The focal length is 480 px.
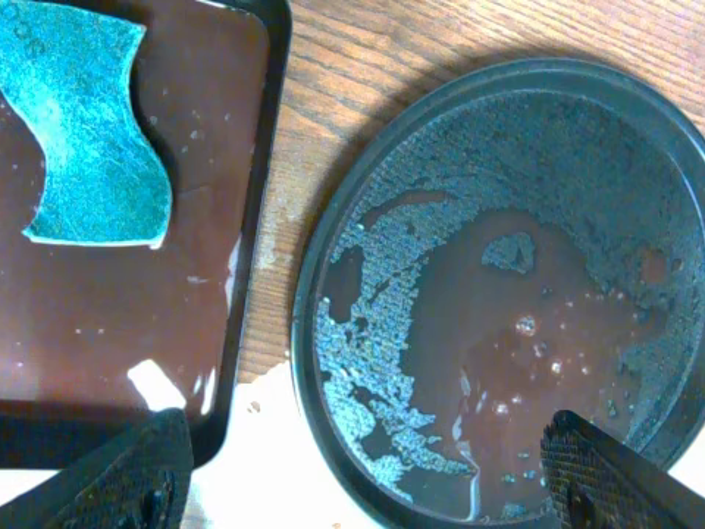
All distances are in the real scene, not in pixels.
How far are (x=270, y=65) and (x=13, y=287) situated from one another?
0.19 metres

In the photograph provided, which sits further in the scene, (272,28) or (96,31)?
(272,28)

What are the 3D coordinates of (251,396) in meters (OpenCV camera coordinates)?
(-0.065, 0.086, 0.312)

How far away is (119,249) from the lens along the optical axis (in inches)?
10.99

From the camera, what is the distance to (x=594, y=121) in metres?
0.33

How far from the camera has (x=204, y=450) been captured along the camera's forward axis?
284 millimetres

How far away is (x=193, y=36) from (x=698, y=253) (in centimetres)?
40.2

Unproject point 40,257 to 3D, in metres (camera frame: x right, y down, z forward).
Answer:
(-0.174, -0.004, 0.270)

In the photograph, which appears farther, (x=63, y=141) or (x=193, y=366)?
(x=193, y=366)

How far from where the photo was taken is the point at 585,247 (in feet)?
1.15

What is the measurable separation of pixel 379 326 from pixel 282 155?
0.419 ft

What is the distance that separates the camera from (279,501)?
32.8 centimetres

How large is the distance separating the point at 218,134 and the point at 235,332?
0.12 meters

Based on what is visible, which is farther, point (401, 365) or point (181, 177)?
point (401, 365)

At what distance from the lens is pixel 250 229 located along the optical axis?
29.5 cm

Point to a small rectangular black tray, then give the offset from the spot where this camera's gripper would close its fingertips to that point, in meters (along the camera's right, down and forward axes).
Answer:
(71,338), offset (-0.165, 0.009, 0.185)

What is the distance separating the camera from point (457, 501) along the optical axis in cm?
35.7

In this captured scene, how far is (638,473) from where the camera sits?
0.07 m

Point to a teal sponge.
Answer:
(85, 125)
